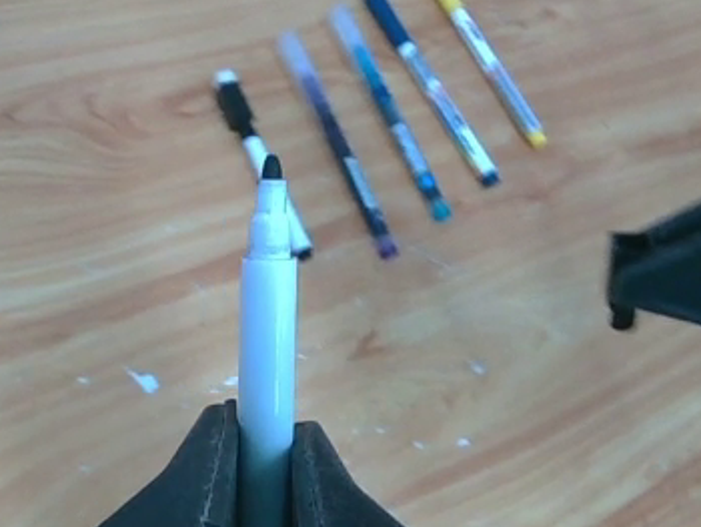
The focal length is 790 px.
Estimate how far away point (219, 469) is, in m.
0.113
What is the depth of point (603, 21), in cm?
54.5
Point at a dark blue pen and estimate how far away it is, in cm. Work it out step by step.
Pixel: (301, 67)
Edges: (284, 33), (392, 254)
Size in pixels = √((392 - 284)² + (254 - 33)²) = 246 px
Real size ≈ 14.2 cm
Depth = focal length · real size / size in pixels = 790 · 14.2 / 246 = 45.6 cm
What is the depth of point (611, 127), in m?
0.513
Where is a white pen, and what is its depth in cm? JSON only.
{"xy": [269, 269], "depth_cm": 12.1}
